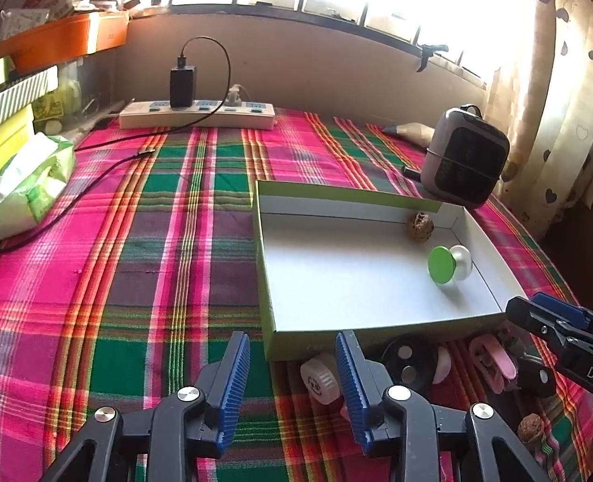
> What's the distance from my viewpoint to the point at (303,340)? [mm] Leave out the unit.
141
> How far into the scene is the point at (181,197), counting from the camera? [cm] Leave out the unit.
25.8
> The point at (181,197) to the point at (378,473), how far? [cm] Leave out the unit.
27.3
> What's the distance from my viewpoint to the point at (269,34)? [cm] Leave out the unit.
48.2
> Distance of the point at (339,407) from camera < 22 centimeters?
yes
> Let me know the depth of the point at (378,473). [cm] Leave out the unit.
11.4
